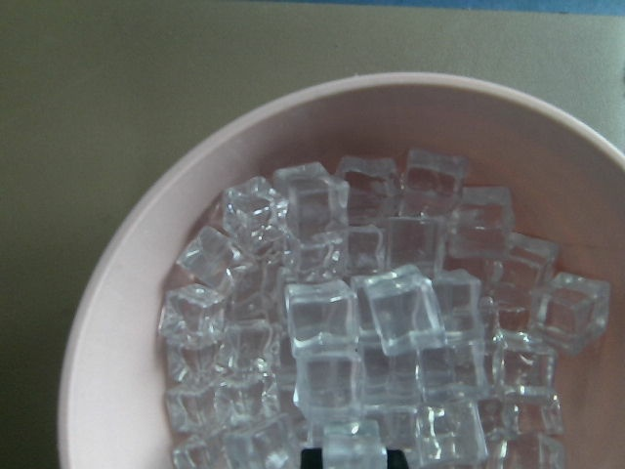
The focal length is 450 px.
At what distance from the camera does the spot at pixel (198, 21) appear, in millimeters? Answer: About 218 mm
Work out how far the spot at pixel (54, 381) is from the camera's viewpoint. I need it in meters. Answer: About 0.219 m
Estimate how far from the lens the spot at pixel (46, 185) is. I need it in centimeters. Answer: About 21.5 cm
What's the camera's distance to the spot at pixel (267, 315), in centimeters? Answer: About 17.4 cm
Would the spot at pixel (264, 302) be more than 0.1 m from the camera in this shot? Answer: Yes
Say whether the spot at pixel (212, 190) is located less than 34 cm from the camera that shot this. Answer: Yes
